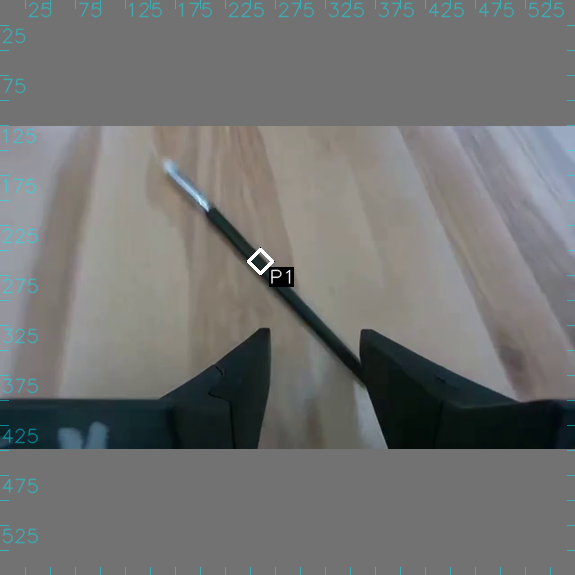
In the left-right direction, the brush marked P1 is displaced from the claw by 0.023 m to the left.
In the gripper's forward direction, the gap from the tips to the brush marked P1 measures 0.030 m.
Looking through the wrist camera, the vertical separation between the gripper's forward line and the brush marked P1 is 0.021 m up.
